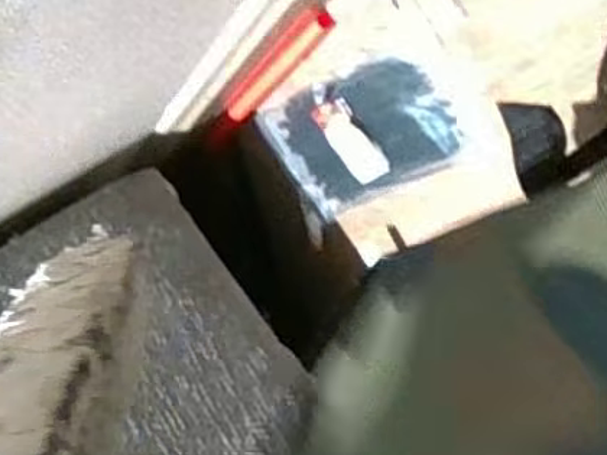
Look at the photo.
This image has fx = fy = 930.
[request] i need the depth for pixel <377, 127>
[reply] 65.2 centimetres or so.
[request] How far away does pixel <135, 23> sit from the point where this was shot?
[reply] Estimated at 46.2 centimetres.
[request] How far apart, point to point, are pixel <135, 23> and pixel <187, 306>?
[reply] Around 27.4 centimetres.
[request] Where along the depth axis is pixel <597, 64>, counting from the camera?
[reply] I'd estimate 49.6 centimetres.
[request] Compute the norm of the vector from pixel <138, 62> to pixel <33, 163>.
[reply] Approximately 10.9 centimetres.
